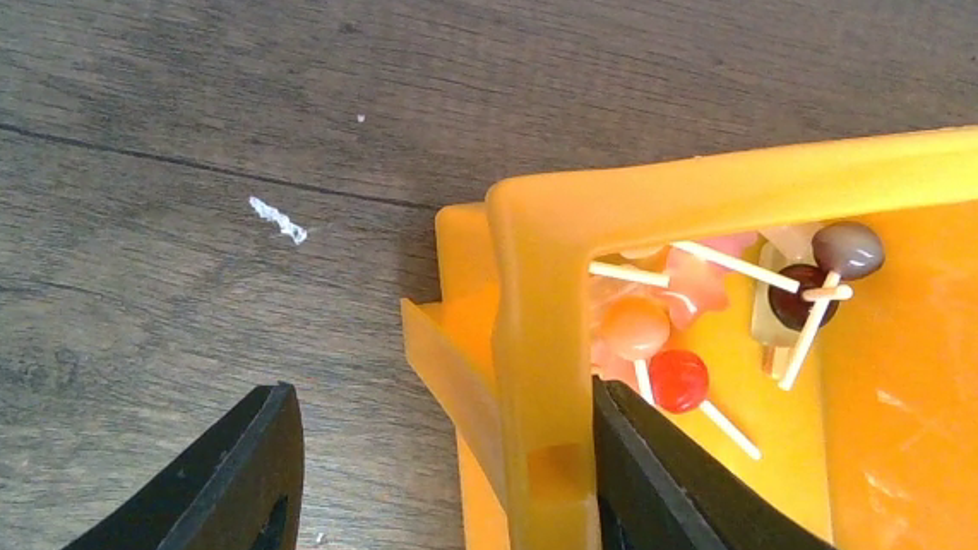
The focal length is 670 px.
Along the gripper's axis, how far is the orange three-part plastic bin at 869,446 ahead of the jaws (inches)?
1.9 inches.
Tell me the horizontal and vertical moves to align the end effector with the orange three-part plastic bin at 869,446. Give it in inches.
4.2 inches right, 2.3 inches down.
